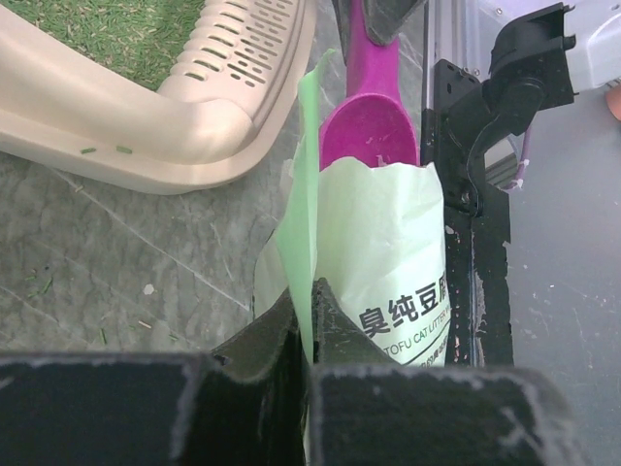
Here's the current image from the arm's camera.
- range to the point at (343,88): 0.427 metres
- the point at (56,110) distance to camera: 0.204 metres
- farther from lens, the point at (440,71) or the point at (245,341): the point at (440,71)
- line length the point at (451,101) to the point at (568,313): 0.281 metres
- the point at (56,110) distance from the point at (343,88): 0.286 metres
- the point at (245,341)–the point at (599,368) distance: 0.524 metres
